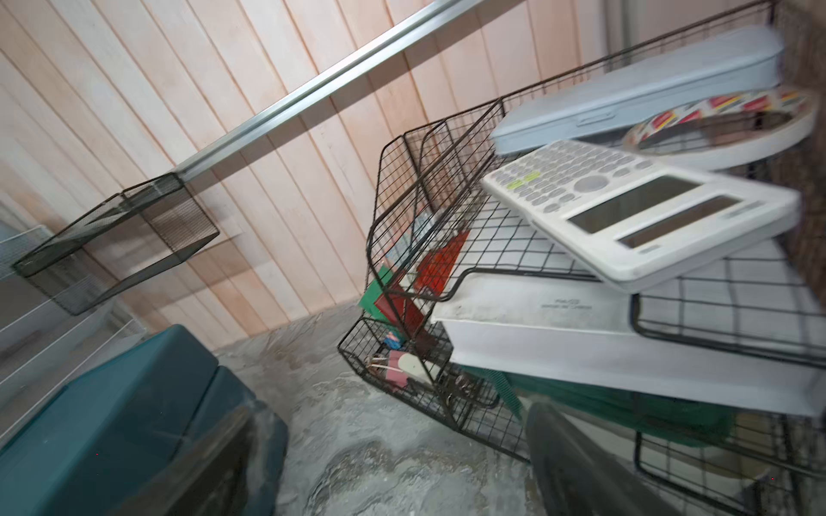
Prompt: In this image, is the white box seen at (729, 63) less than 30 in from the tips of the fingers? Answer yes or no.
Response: yes

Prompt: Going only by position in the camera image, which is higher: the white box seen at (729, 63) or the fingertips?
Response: the white box seen at (729, 63)

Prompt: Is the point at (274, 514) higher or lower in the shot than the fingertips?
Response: lower

